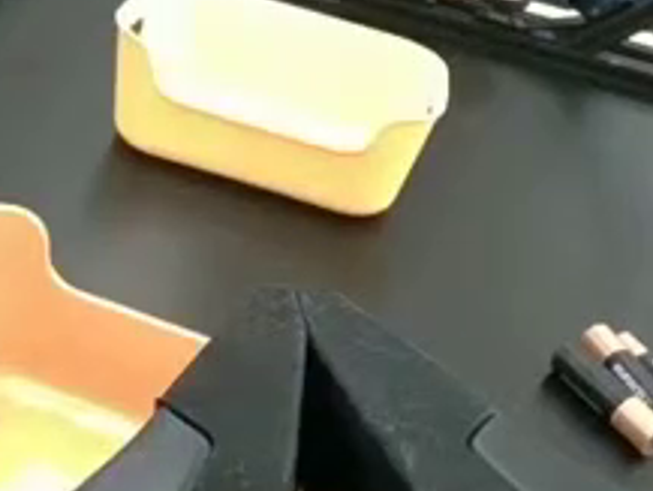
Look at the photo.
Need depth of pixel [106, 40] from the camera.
Around 0.488 metres
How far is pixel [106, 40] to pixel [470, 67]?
Around 0.215 metres
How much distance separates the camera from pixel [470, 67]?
Around 0.575 metres
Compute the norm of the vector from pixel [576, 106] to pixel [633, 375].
Around 0.245 metres
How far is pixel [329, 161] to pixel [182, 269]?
Around 0.083 metres
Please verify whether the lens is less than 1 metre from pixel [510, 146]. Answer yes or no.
Yes
